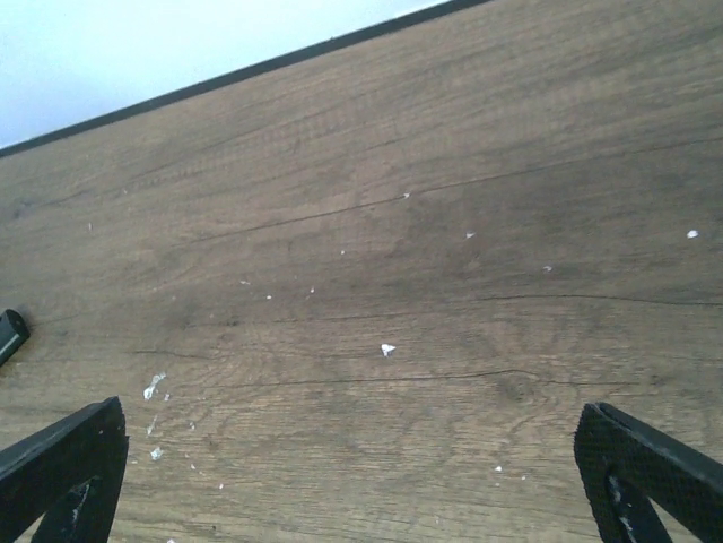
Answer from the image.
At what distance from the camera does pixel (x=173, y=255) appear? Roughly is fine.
About 36 cm.
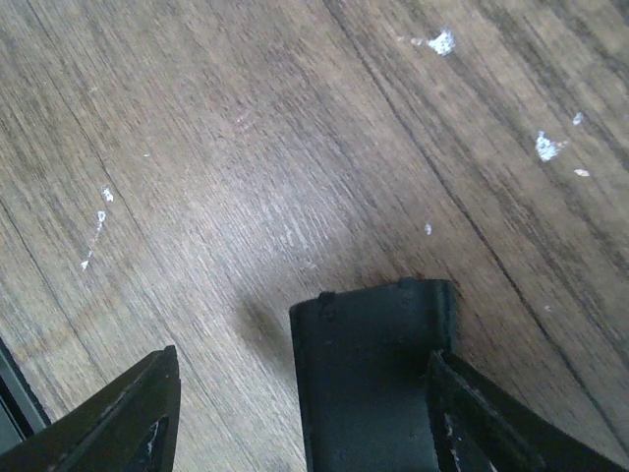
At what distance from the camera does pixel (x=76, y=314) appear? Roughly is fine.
About 14 cm.
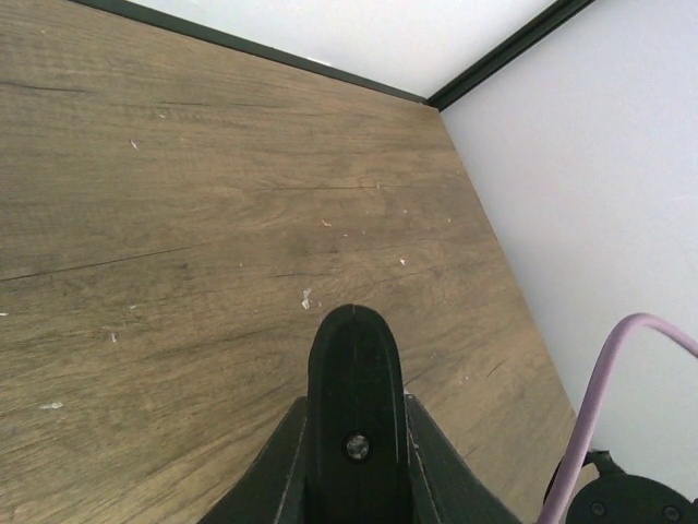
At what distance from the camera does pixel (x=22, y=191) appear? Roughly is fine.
About 26 cm.
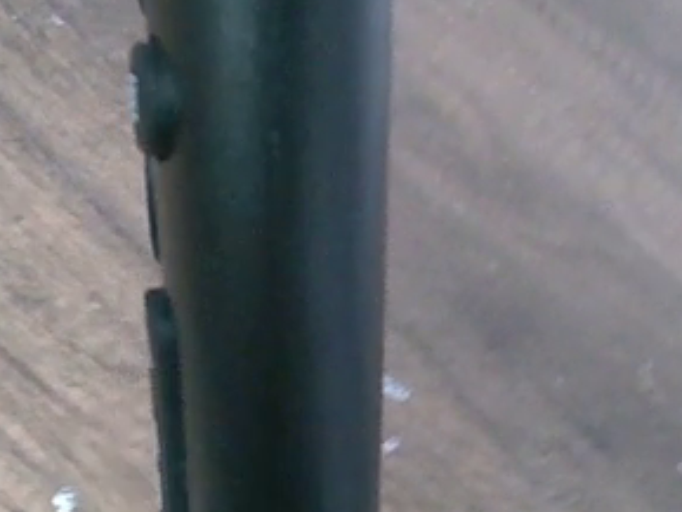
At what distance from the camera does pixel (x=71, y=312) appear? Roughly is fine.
About 25 cm.
